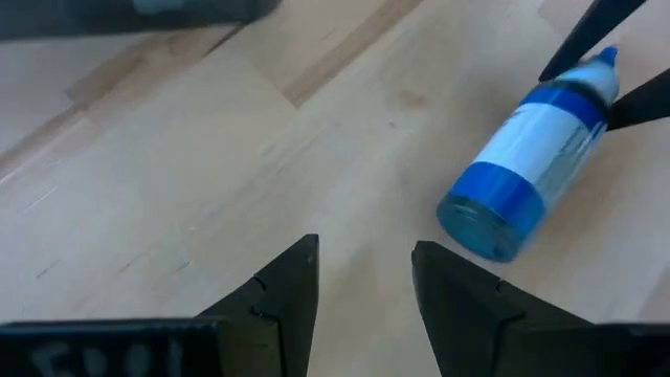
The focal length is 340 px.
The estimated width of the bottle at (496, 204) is 3 cm.
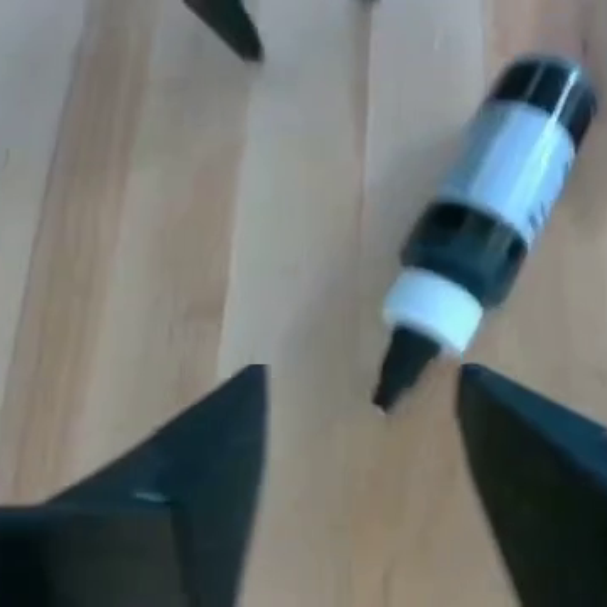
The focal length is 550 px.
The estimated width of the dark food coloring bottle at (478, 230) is 3 cm.
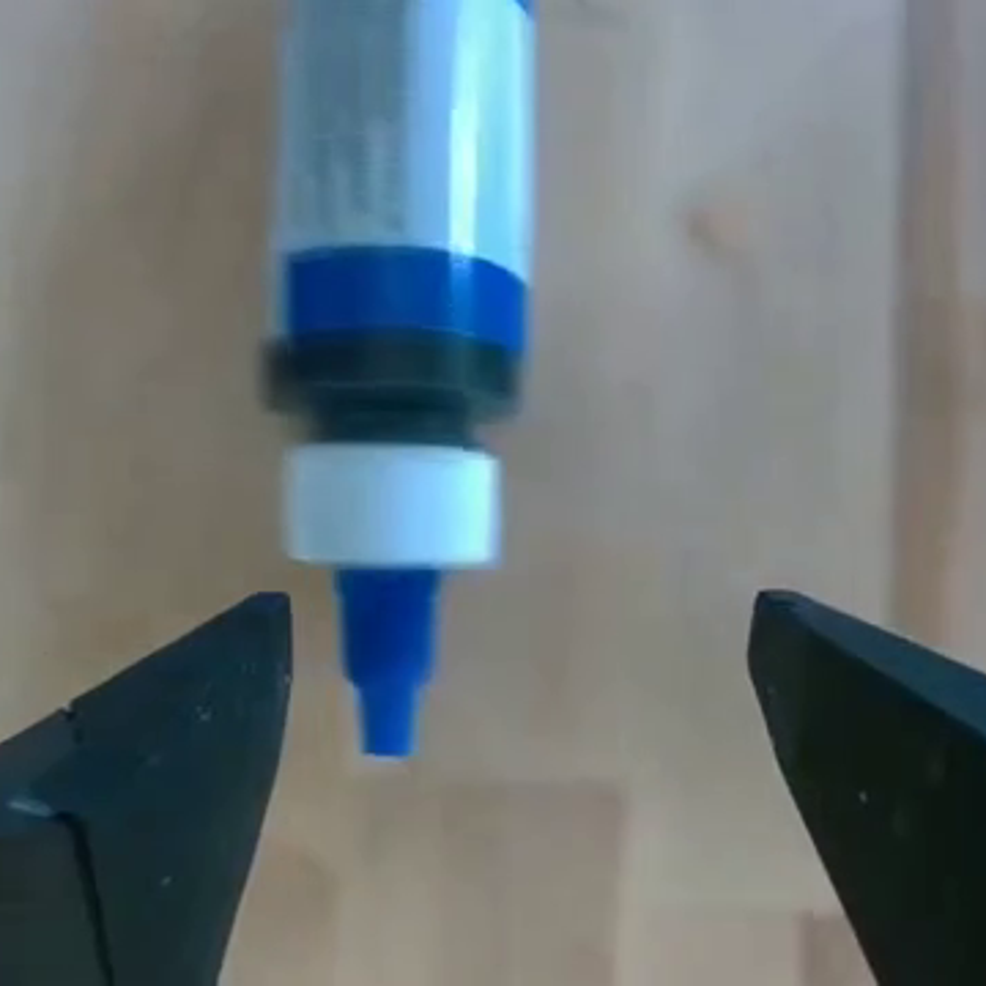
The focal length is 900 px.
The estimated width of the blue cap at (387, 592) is 1 cm.
